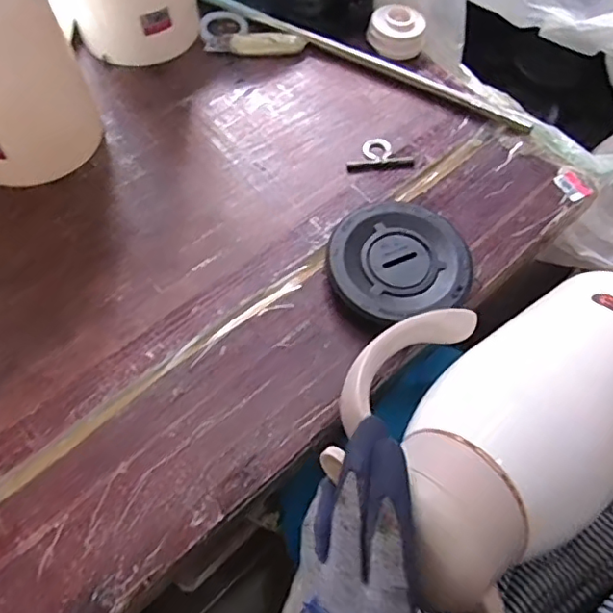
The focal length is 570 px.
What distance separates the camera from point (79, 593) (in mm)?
401

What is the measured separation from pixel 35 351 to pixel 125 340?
0.233 ft

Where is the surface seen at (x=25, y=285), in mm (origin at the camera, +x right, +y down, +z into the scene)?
(-242, -19, 505)

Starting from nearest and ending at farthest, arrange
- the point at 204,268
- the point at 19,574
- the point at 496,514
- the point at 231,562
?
the point at 496,514, the point at 19,574, the point at 204,268, the point at 231,562

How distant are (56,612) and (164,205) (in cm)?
33.8

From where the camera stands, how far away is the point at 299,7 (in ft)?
2.196

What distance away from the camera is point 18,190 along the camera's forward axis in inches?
21.75

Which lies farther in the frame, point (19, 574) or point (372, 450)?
point (19, 574)

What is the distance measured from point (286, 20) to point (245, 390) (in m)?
0.443

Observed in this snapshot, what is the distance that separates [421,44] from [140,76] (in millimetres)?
335

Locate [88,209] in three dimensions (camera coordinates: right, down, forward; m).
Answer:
(-0.204, -0.092, 0.543)

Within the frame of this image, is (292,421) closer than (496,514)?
No

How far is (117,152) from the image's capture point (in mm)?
579

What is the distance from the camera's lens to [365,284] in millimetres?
492

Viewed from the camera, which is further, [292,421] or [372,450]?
[292,421]

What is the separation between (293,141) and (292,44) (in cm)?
13.9

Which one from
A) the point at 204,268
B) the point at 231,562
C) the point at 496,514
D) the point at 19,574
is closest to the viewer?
the point at 496,514

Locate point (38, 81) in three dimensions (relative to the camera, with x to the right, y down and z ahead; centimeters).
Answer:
(-22.8, -19.3, 49.2)

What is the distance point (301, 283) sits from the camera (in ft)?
1.690

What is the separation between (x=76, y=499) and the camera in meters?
0.426

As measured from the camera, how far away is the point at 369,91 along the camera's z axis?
0.634 meters

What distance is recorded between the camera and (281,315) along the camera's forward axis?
50.3 cm

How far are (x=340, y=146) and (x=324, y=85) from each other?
0.093 meters
